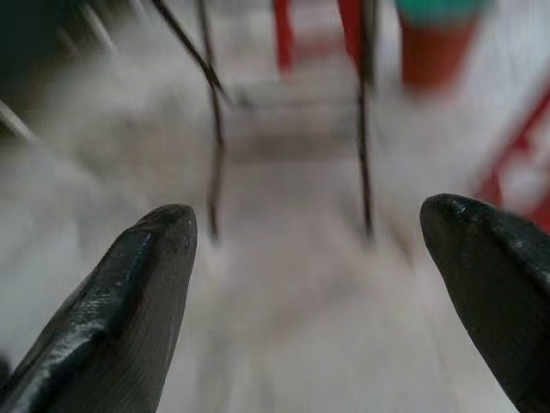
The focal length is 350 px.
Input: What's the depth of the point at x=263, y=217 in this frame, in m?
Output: about 0.924 m
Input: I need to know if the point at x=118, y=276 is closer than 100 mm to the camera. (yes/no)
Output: yes
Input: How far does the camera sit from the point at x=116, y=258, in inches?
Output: about 2.6 in
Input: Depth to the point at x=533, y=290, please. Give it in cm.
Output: about 6.1 cm
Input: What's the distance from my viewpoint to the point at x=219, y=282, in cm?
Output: about 86.4 cm
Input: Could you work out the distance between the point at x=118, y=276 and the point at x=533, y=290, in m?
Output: about 0.073 m
